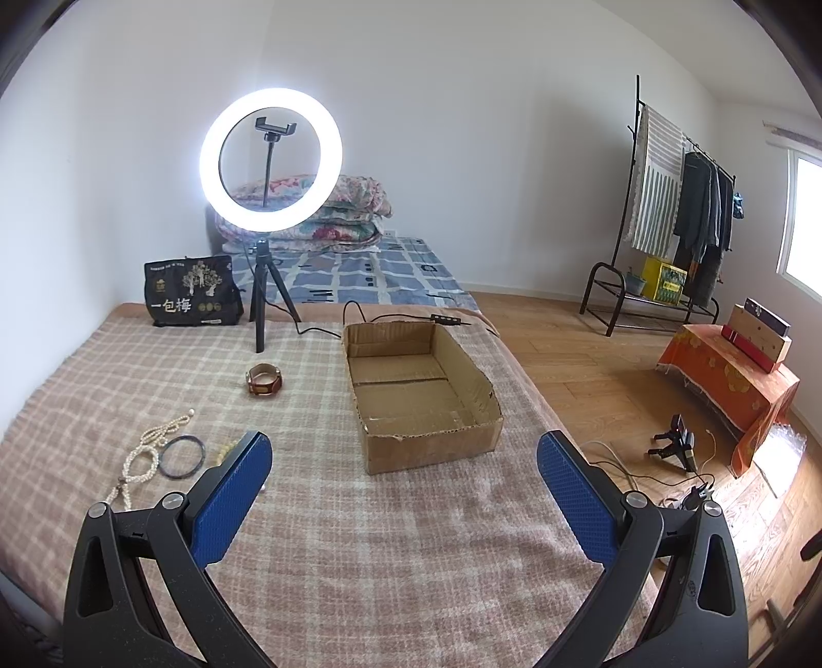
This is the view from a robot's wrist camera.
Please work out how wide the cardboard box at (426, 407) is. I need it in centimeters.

18.8 centimeters

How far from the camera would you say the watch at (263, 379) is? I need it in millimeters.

461 millimeters

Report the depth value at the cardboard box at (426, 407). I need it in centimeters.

44.2 centimeters

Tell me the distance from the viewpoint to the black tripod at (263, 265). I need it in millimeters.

537 millimeters

